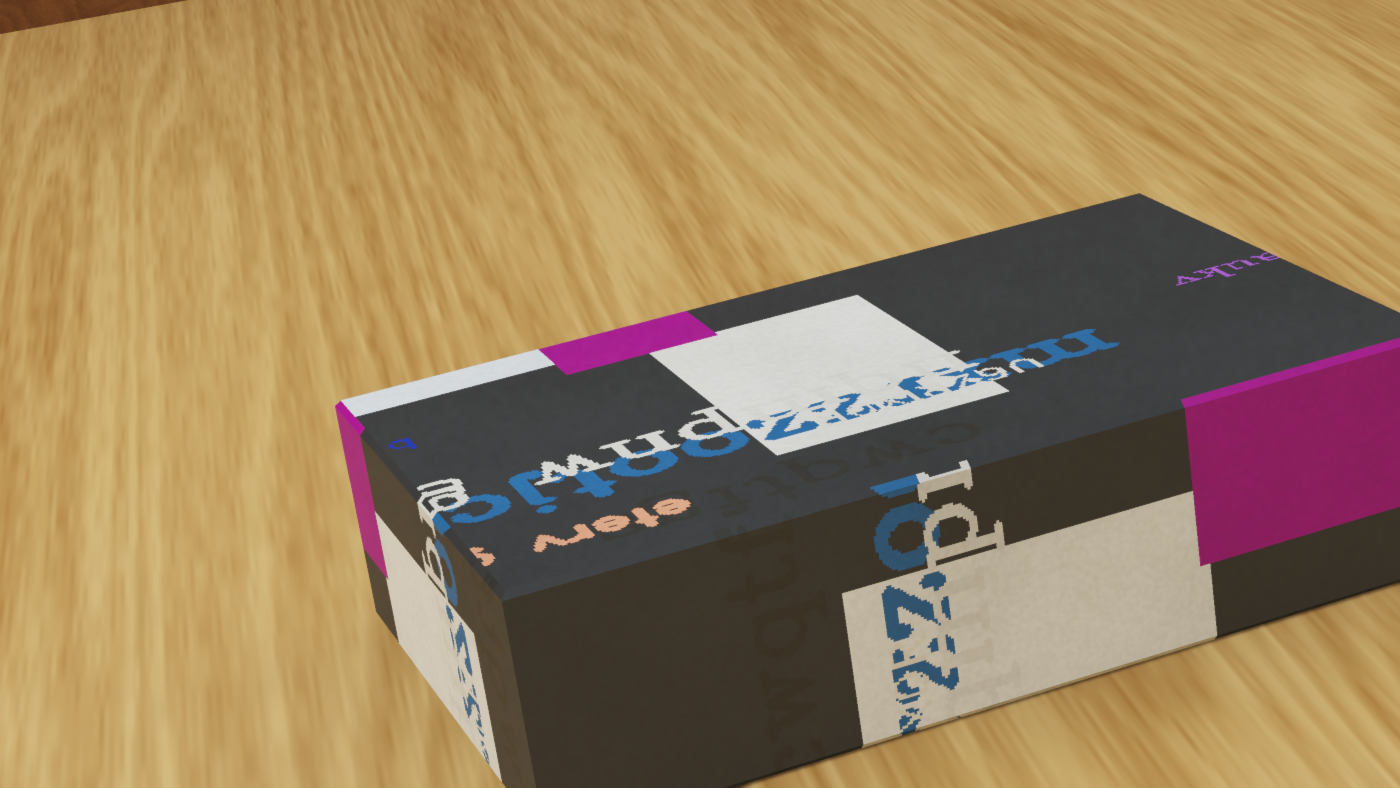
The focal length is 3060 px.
Which object lies further away from the lens, the spot at pixel [1198, 252] or the spot at pixel [1197, 213]?
Answer: That's the spot at pixel [1197, 213].
Which object lies further away from the lens, the spot at pixel [619, 456] or the spot at pixel [854, 258]?
Answer: That's the spot at pixel [854, 258].
Which object lies further away from the lens, the spot at pixel [1237, 233] or the spot at pixel [411, 540]?
Answer: That's the spot at pixel [1237, 233].
